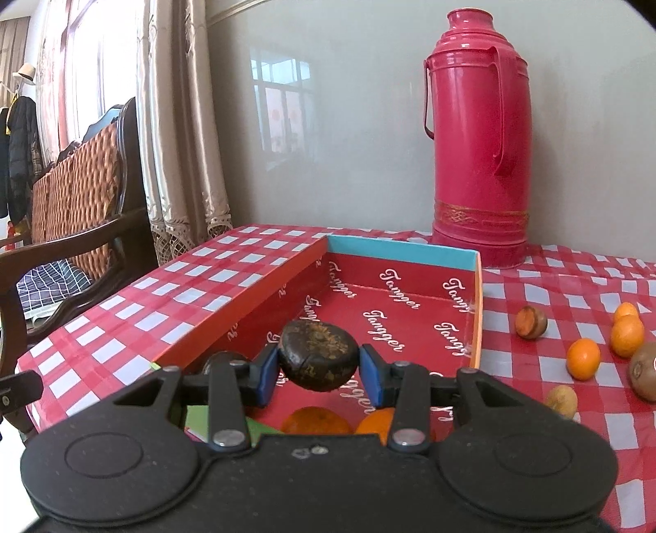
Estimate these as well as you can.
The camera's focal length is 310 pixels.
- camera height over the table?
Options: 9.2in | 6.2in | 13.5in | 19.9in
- 6.2in
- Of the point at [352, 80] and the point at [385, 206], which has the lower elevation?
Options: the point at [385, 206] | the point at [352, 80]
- the point at [385, 206]
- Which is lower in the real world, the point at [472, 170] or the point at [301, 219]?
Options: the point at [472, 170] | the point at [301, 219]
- the point at [301, 219]
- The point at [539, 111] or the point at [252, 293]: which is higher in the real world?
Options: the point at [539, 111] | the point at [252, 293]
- the point at [539, 111]
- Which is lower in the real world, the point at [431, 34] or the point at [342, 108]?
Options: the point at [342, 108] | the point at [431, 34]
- the point at [342, 108]
